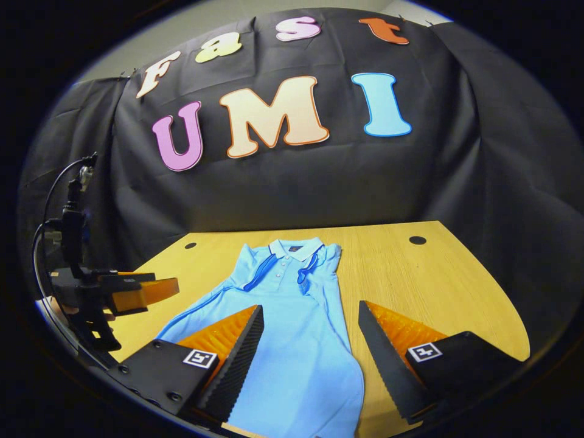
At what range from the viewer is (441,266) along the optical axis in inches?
14.19

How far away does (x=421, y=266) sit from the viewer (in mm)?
385

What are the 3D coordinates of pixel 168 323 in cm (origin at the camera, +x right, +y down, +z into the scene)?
(-28.3, 25.7, 30.4)

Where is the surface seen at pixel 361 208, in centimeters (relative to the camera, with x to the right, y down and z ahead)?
(24.3, -4.4, 65.3)

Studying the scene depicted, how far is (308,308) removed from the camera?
34.5cm

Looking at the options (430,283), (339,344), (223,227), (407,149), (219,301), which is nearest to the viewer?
(339,344)

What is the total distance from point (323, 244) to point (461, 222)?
62.1cm

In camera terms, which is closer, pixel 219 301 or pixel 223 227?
pixel 219 301

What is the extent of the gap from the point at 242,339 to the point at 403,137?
70.7 cm

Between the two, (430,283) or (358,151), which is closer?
(430,283)

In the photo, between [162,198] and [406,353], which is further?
[162,198]

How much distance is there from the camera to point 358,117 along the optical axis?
52.7 cm

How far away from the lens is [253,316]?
121 millimetres

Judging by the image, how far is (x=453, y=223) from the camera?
1.960 feet

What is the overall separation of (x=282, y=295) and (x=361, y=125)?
608mm

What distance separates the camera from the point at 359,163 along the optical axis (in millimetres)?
588

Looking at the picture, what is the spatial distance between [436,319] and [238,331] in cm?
34.4

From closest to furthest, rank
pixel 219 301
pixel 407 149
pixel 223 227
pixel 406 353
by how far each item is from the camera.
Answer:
pixel 406 353 < pixel 219 301 < pixel 407 149 < pixel 223 227

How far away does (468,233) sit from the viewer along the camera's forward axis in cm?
59.0

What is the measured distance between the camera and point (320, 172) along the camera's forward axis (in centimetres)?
62.4

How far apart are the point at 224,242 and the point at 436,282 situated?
2.298ft

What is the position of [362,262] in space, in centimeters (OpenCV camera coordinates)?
(17.9, 12.7, 46.2)

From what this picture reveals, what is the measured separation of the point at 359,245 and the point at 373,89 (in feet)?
2.00
